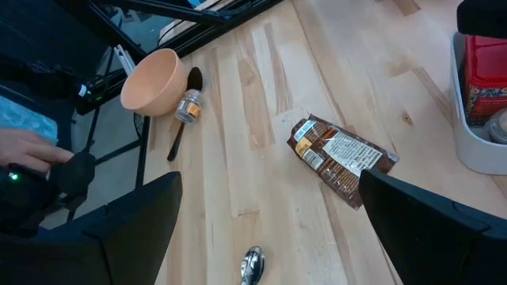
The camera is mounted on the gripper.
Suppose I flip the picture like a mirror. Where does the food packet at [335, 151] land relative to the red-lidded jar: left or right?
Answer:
right
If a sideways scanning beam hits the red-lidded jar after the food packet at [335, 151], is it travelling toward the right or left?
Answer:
right
